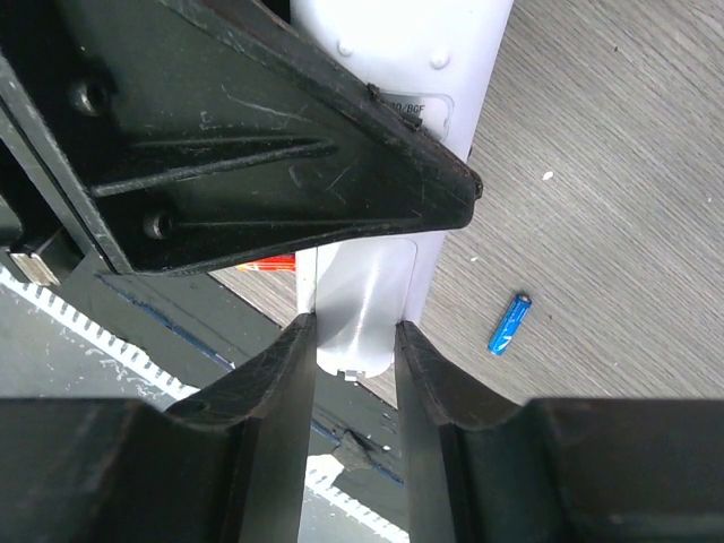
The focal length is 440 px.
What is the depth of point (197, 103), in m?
0.085
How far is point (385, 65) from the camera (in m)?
0.085
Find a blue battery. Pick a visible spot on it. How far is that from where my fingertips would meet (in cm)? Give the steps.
Where the fingertips would meet: at (355, 324), depth ≈ 14.9 cm
Blue battery: at (522, 304), depth ≈ 26.3 cm
Ahead = object depth - fingertip depth = 26.3 - 14.9 = 11.4 cm
Right of the fingertips ≈ 9.7 cm
Down from the fingertips ≈ 0.2 cm
Straight-line distance = sqrt(ahead^2 + right^2 + down^2) = sqrt(11.4^2 + 9.7^2 + 0.2^2) = 15.0 cm
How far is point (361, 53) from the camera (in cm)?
8.4
